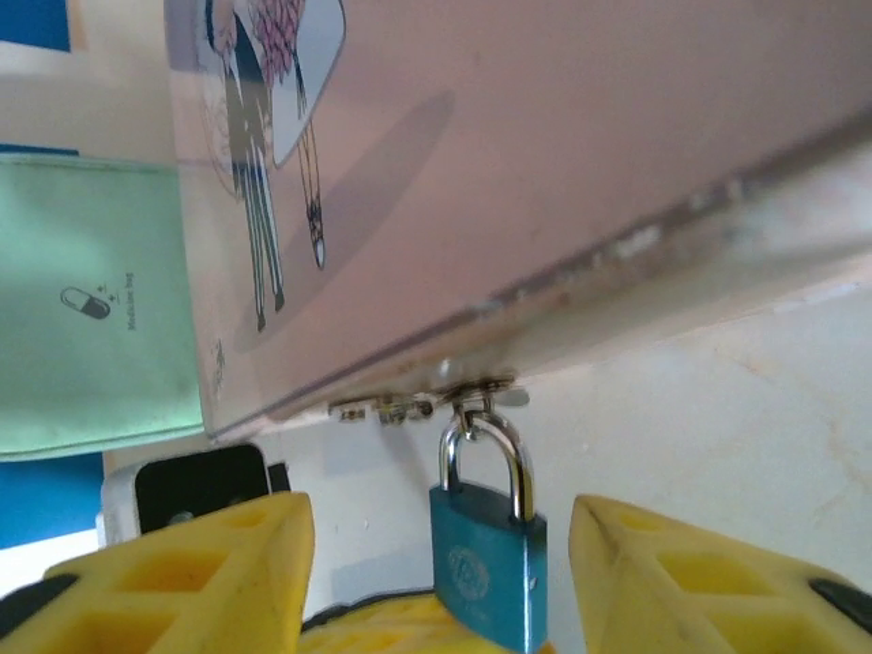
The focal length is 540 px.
To point right at the padlock at (489, 579), the image-frame shift for the gripper is down.
In the left-right direction, the padlock at (489, 579) is displaced from the claw by 1.0 cm right.
